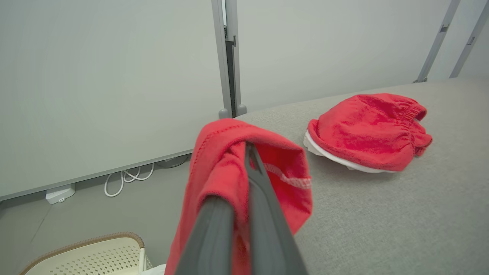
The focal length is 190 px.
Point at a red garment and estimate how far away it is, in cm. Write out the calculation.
Location: (369, 131)
Edges: (312, 119), (431, 139)
Apparent span = sqrt((431 - 312)^2 + (139 - 119)^2) = 121 px
True span: about 18.5 cm
Depth = focal length * true span / apparent span = 190 * 18.5 / 121 = 29.0 cm
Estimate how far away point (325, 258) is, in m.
0.203
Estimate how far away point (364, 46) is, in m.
0.791
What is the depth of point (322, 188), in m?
0.269
